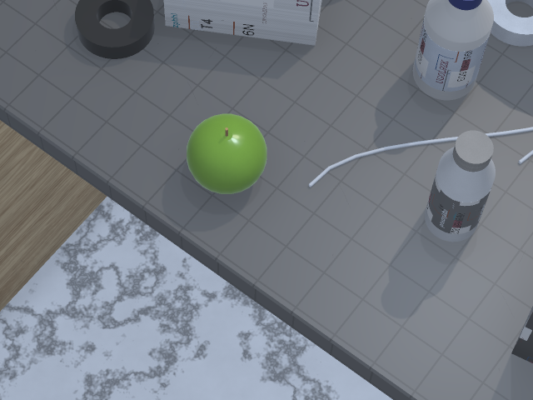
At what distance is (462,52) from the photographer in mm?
1143

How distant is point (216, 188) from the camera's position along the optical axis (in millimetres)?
1130

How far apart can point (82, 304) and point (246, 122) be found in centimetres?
88.4

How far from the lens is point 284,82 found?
1.217 m

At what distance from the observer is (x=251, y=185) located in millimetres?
1144

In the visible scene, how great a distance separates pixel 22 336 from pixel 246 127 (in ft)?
2.970

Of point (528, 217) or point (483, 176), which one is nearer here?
point (483, 176)

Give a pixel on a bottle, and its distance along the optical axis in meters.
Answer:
[460, 187], 1.068 meters

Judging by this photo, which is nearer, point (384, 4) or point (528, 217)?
point (528, 217)

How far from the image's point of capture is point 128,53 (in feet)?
4.005

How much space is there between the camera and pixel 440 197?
1.095 m

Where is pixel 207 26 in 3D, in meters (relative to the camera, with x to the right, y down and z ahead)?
(-0.054, -0.159, 1.232)

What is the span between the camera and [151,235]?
2.007 meters

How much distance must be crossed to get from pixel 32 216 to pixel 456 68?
2.781 feet

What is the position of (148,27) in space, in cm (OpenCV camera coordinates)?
(-10.6, -15.6, 121.8)

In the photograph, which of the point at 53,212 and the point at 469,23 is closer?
the point at 469,23

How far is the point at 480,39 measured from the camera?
1135 millimetres

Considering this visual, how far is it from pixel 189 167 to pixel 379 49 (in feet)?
0.735
